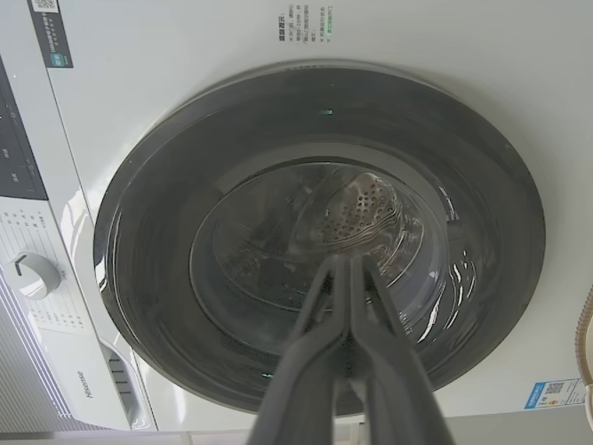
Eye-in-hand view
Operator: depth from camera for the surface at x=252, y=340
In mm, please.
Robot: ~587 mm
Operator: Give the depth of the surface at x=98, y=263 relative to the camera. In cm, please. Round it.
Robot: ~46 cm
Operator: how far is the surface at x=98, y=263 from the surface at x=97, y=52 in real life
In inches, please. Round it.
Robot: ~8 in
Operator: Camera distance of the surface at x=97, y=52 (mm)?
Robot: ~394 mm
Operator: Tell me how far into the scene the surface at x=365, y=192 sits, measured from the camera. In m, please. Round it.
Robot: ~0.51 m
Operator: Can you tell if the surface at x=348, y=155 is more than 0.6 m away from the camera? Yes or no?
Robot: no
